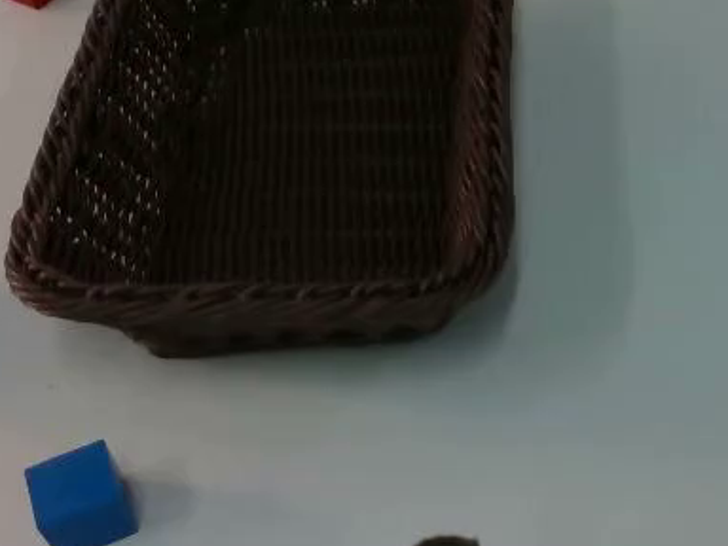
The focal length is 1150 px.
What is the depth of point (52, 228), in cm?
44.7
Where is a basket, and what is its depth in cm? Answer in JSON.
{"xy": [273, 167], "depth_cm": 55.4}
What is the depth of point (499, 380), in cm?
47.7
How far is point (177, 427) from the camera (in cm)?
46.8
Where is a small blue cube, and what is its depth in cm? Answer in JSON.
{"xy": [80, 493], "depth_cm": 41.9}
